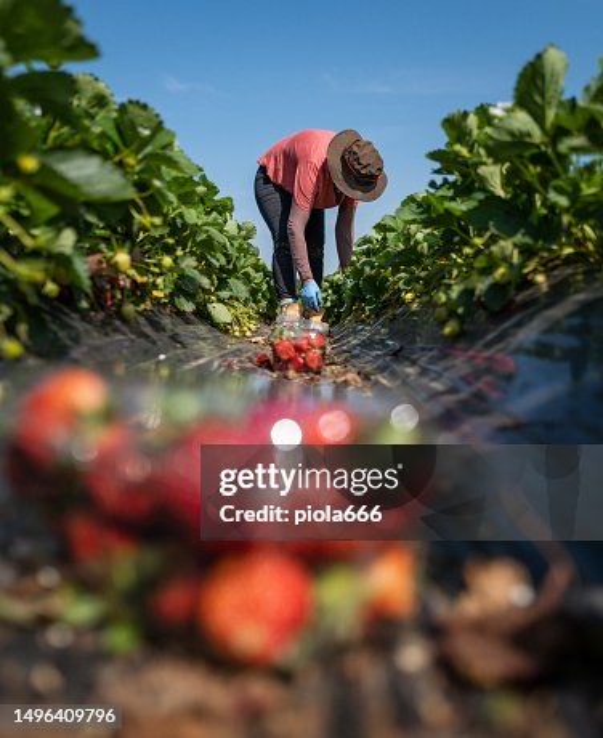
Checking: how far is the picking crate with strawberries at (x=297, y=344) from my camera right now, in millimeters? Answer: 3751 mm
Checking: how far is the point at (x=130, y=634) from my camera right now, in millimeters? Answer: 2111 mm
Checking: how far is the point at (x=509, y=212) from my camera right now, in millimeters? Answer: 3395 mm
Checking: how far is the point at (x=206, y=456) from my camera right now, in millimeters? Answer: 2377 mm
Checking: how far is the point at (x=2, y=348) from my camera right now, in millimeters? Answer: 2782 mm
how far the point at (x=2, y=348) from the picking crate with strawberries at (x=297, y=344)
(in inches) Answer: 49.9 in
